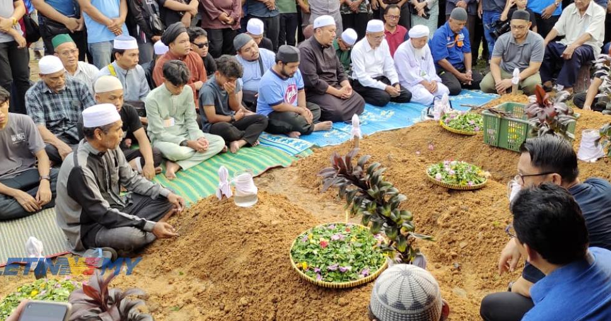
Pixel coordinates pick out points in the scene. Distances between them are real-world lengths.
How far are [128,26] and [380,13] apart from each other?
456 centimetres

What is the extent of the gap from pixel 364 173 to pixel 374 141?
11.7 feet

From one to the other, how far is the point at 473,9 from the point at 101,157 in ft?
24.8

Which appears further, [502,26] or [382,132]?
[502,26]

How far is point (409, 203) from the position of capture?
16.5 ft

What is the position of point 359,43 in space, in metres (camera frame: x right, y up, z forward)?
(0.81, 1.76, 8.13)

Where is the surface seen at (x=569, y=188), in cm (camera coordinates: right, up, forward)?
(137, -14, 282)

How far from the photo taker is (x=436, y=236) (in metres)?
4.59

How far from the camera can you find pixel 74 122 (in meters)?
5.93

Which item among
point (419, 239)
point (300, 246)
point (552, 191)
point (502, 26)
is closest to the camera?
point (552, 191)

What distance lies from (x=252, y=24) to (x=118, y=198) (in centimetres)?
378

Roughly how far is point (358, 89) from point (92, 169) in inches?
192

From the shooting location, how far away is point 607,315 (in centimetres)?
198

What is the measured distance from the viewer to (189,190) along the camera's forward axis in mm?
5613

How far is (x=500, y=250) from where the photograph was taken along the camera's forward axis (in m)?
4.08

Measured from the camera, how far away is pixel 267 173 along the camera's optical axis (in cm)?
598

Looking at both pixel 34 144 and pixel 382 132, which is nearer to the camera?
pixel 34 144

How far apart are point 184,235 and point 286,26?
5534mm

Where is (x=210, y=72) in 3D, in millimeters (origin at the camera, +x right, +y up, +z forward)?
(-1354, 1260, 7697)

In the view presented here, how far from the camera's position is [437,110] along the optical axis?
6.80 m

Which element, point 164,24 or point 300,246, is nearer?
point 300,246

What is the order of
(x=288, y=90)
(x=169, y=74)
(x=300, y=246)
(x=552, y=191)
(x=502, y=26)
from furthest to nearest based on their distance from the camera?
1. (x=502, y=26)
2. (x=288, y=90)
3. (x=169, y=74)
4. (x=300, y=246)
5. (x=552, y=191)

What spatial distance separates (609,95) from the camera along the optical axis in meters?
5.00
